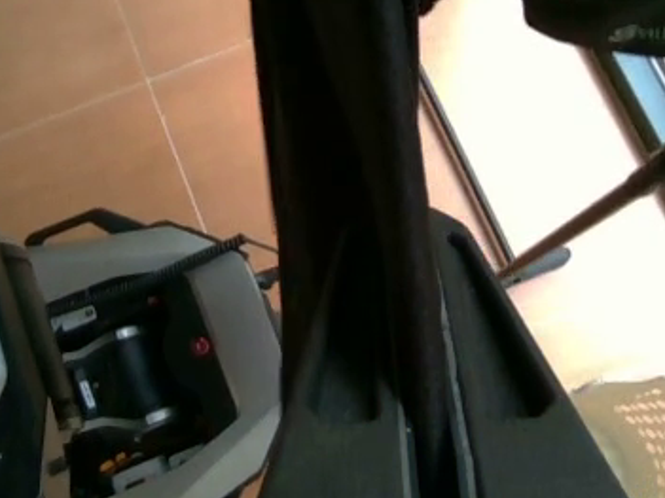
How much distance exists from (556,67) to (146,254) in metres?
0.926

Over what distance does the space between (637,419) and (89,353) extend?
0.922 metres

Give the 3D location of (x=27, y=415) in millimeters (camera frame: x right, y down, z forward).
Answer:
(-197, 108, 398)

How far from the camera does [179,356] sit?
103.1 cm

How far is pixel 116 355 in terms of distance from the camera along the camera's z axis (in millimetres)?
1038

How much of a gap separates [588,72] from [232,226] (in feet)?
2.709

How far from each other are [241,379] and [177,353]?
122 mm

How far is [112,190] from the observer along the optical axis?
1.297 m

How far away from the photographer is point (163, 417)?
1029 mm

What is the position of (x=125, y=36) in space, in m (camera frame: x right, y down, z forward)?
(-0.455, -0.463, 1.357)

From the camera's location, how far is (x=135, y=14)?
1366 mm

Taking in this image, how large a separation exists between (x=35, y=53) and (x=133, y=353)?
2.471 feet

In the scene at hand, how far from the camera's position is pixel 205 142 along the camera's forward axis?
4.291 feet

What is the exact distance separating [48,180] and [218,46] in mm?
461

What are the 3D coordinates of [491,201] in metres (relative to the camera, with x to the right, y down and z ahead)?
(0.327, -0.097, 1.269)

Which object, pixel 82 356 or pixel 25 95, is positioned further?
pixel 25 95

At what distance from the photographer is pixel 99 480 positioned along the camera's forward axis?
3.450 feet

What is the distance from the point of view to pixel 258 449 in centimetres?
99.1

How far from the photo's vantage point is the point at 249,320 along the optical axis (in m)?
1.019
